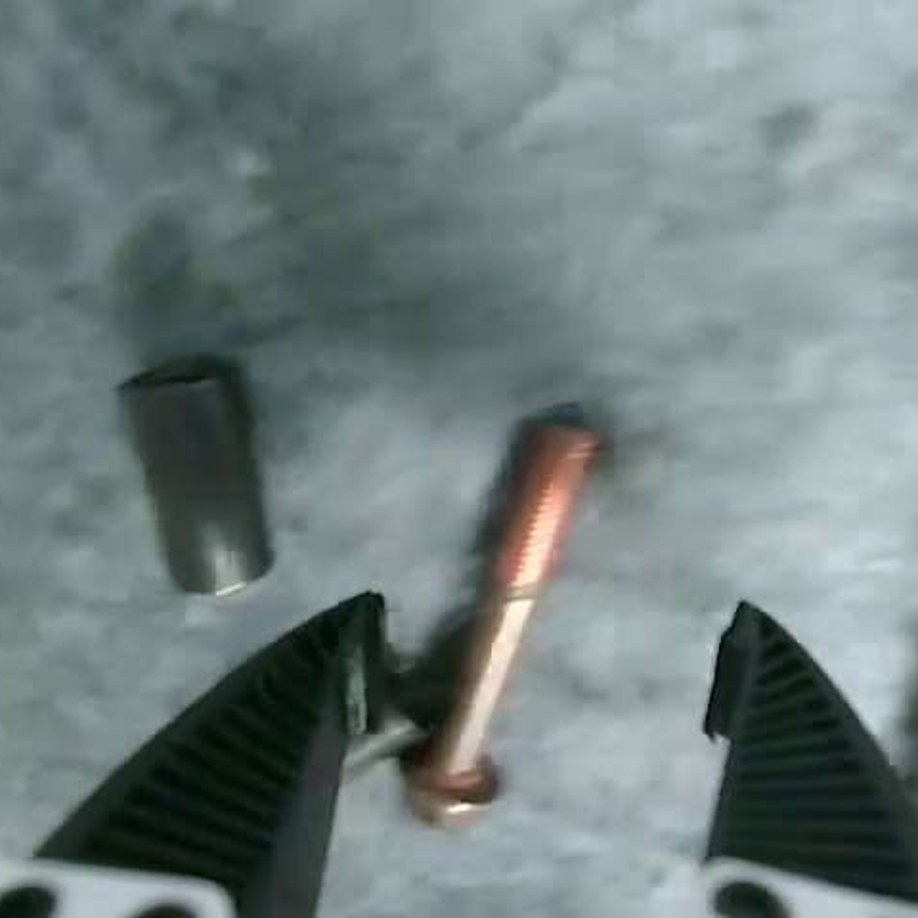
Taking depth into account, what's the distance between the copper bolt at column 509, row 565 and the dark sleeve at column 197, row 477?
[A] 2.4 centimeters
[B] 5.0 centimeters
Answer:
B
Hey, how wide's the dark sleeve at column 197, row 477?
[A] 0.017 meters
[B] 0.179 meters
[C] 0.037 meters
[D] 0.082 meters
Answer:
A
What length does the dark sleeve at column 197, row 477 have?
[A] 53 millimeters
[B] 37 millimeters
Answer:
B
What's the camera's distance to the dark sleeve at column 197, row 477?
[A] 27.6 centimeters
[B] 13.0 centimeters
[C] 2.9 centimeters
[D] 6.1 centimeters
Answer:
B
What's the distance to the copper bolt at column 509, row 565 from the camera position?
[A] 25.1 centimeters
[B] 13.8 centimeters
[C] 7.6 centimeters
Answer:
B
